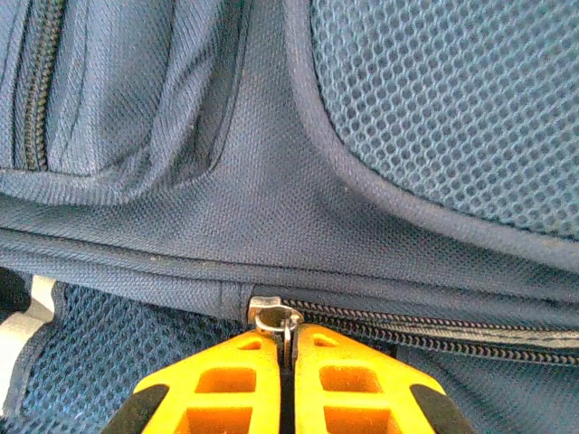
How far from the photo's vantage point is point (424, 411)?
0.182ft

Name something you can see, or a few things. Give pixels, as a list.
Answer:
- backpack (271, 181)

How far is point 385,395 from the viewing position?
0.196 ft

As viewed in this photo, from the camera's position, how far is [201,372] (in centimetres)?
6.7

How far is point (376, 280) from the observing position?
10.9cm

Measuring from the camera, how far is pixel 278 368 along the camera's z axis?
0.229 ft

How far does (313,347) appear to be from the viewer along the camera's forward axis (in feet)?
0.26

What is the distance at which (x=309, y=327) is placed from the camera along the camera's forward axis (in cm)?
8.8

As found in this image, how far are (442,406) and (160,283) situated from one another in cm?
7.7

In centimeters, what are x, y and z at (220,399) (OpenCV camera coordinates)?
(-1.2, 3.1, 5.9)

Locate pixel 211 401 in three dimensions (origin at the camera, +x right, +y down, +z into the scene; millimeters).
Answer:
(-13, 31, 59)

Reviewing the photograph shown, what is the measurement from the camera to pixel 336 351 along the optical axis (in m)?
0.08

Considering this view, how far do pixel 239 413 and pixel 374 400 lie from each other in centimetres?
2.3
